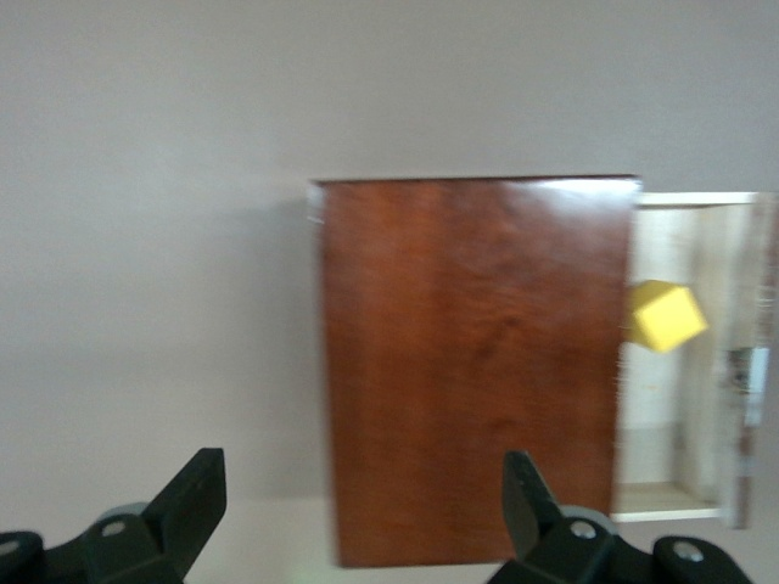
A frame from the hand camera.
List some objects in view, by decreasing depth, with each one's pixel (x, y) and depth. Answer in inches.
- yellow cube: [665, 315], 17.0 in
- brown wooden cabinet: [468, 323], 15.2 in

